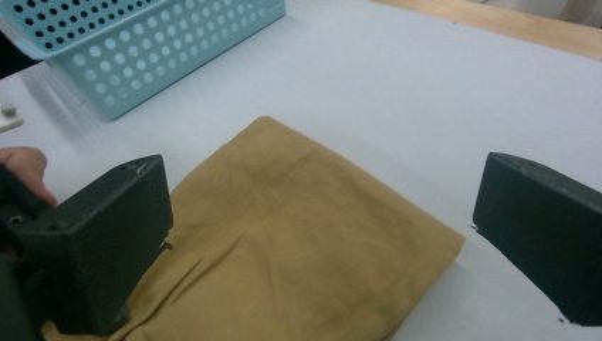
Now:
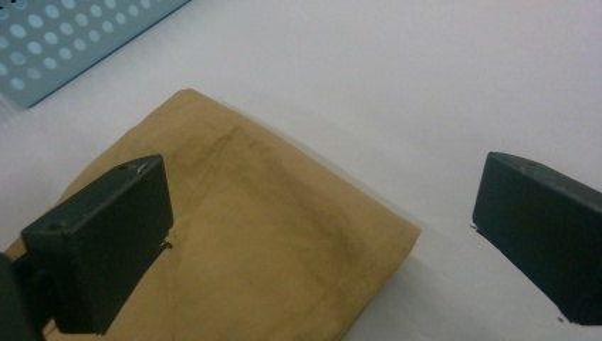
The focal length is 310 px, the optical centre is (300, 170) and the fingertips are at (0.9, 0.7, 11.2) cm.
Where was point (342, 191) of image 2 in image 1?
[406, 205]
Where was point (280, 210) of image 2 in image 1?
[355, 218]
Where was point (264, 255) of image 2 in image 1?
[344, 250]
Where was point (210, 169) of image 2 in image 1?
[291, 182]
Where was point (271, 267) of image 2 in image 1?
[352, 260]
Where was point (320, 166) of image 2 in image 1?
[386, 185]
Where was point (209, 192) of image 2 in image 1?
[290, 200]
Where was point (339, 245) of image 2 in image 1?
[405, 244]
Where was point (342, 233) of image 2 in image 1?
[408, 236]
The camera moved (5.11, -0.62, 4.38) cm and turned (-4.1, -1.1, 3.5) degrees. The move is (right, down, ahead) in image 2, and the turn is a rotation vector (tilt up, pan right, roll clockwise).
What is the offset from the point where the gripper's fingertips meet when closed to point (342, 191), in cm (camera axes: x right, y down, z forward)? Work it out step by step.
In image 1: (406, 205)
Lens distortion: small
Without the rotation = (406, 205) rotated by (4.1, 1.1, -3.5) degrees = (413, 176)
Parallax in x = 413 − 342 = 71 px
Pixels from centre = 413 − 300 = 113 px
Depth = (focal length × move right − pixels from centre × move ahead) / parallax = (310 × 5.11 − 113 × 4.38) / 71 = (1584.1 − 494.94) / 71 = 1089.16 / 71 = 15.3 cm
Right of the camera = (x − centre x) × depth / focal length = (342 − 300) × 15.3 / 310 = 2.1 cm
Down from the camera = (y − centre y) × depth / focal length = (191 − 170) × 15.3 / 310 = 1.0 cm
Offset = (right, down, depth) − fingertips = (2.1, 1.0, 15.3) − (0.9, 0.7, 11.2) = (1.2, 0.3, 4.1) cm
Between the fingers? no
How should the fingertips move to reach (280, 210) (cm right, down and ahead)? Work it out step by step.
In image 1: (355, 218)
Lens distortion: small
Without the rotation = (355, 218) rotated by (4.1, 1.1, -3.5) degrees = (363, 192)
Parallax in x = 363 − 280 = 83 px
Pixels from centre = 363 − 300 = 63 px
Depth = (focal length × move right − pixels from centre × move ahead) / parallax = (310 × 5.11 − 63 × 4.38) / 83 = (1584.1 − 275.94) / 83 = 1308.16 / 83 = 15.8 cm
Right of the camera = (x − centre x) × depth / focal length = (280 − 300) × 15.8 / 310 = -1.0 cm
Down from the camera = (y − centre y) × depth / focal length = (210 − 170) × 15.8 / 310 = 2.0 cm
Offset = (right, down, depth) − fingertips = (-1.0, 2.0, 15.8) − (0.9, 0.7, 11.2) = (-1.9, 1.3, 4.6) cm
Between the fingers? no
